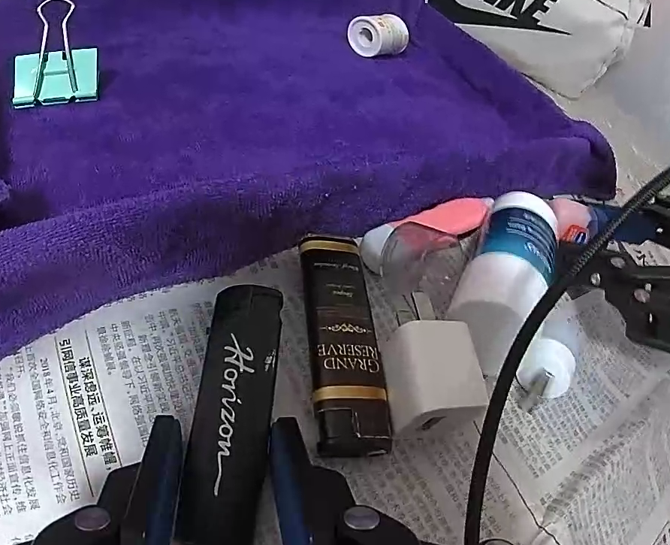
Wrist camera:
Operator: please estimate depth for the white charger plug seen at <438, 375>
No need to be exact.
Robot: approximately 5in
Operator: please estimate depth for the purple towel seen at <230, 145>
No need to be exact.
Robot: approximately 7in
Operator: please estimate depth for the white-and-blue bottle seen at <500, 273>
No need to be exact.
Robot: approximately 6in
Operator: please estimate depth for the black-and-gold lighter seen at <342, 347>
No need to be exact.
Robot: approximately 6in
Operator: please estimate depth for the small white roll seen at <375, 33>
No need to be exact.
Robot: approximately 11in
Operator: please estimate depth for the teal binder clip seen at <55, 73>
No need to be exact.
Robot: approximately 7in
